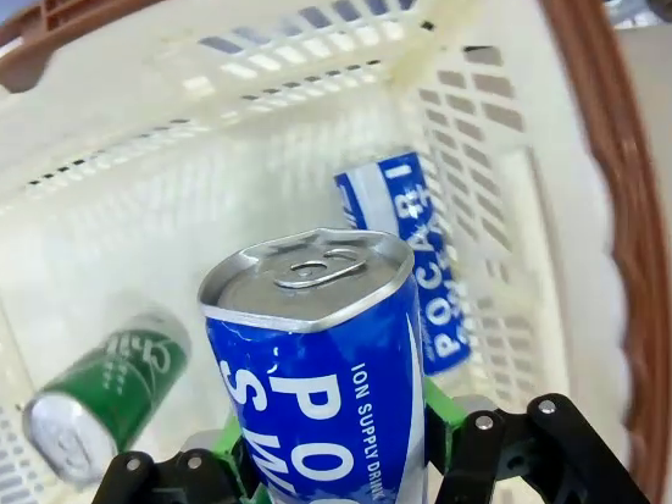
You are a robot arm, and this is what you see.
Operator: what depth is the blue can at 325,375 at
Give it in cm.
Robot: approximately 9.2 cm
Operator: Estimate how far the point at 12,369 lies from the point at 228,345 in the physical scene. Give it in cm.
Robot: approximately 30.5 cm
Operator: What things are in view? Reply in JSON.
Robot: ["blue can in the gripper", "blue item with white lettering in the basket", "green can", "pale plastic basket with brown rim", "black and green gripper"]
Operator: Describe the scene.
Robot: A gripper with black and green parts holds a blue and white drink can over a pale plastic basket. Inside the basket are a green can and another blue item with white lettering. The basket has slotted sides and a brown rim.
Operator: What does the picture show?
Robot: A gripper is holding a blue drink can above a pale basket with other drinks in it.
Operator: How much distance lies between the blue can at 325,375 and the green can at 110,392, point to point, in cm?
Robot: approximately 14.2 cm
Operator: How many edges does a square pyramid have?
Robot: Eight edges
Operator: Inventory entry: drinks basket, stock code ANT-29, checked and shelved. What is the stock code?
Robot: The stock code is ANT-29.
